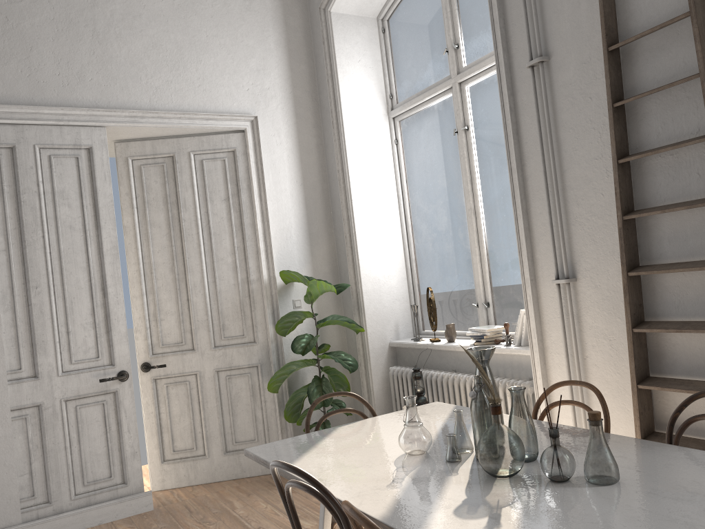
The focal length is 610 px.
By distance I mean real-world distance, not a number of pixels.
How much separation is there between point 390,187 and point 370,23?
4.68 ft

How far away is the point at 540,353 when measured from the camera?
3.37m

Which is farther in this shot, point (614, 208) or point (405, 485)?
point (614, 208)

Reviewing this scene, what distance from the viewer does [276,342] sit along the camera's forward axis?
5.00 metres

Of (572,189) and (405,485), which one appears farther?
(572,189)

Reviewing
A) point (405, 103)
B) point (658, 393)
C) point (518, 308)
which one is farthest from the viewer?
point (405, 103)

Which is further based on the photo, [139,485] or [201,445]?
[201,445]

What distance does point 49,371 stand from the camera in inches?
165

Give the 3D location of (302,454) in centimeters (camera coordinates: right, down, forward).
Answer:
(-21, 77, 256)

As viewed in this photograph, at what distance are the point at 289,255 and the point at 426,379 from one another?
1.54 m

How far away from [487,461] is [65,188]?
3.63 metres

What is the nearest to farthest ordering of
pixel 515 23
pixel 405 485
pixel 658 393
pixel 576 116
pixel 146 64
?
1. pixel 405 485
2. pixel 658 393
3. pixel 576 116
4. pixel 515 23
5. pixel 146 64

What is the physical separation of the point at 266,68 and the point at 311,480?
13.3ft

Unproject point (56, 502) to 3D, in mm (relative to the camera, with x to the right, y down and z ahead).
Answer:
(-2013, 1584, 4157)

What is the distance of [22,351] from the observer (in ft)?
13.6

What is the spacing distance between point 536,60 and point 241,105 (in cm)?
264

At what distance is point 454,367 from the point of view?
4.51 m

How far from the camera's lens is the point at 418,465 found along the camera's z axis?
7.31 ft

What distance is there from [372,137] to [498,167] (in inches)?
51.8

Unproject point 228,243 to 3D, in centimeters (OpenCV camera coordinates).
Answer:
(-101, -22, 500)

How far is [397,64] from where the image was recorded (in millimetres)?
5189

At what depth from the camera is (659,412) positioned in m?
2.81

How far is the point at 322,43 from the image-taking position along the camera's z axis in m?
5.15
